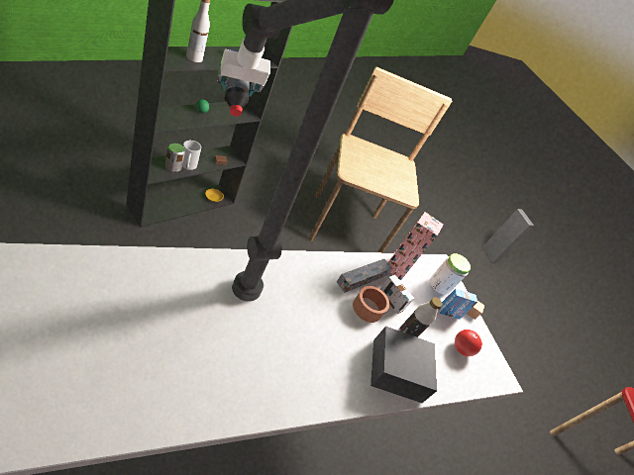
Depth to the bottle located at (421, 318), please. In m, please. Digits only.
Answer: 1.23
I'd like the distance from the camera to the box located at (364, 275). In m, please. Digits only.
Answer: 1.38
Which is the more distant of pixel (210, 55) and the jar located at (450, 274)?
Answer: pixel (210, 55)
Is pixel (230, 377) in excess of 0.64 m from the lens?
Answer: yes
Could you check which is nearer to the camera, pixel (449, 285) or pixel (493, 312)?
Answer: pixel (449, 285)
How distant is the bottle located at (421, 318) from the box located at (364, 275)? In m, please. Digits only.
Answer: 0.22
